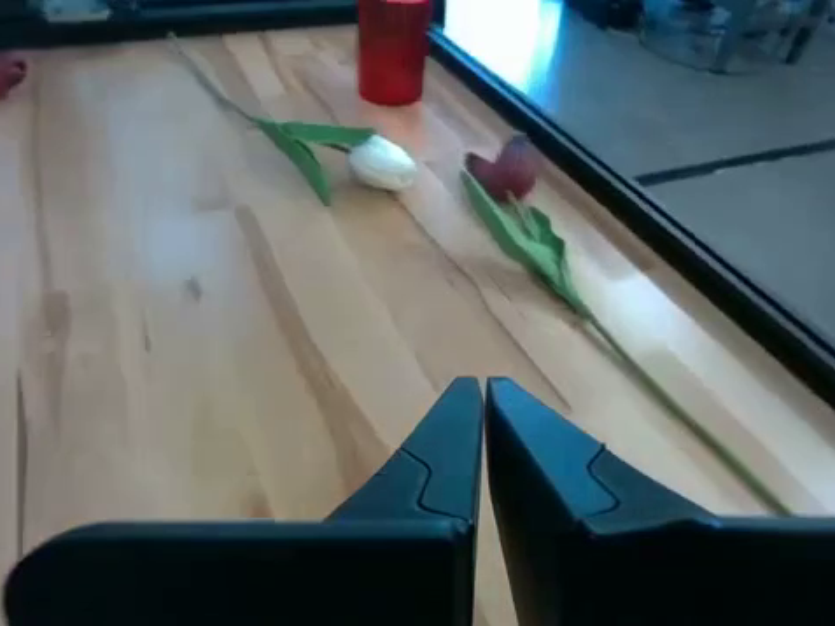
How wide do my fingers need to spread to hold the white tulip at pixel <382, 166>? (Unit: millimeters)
My estimate is 45 millimeters.
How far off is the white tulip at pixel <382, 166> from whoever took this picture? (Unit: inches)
That's 14.8 inches.
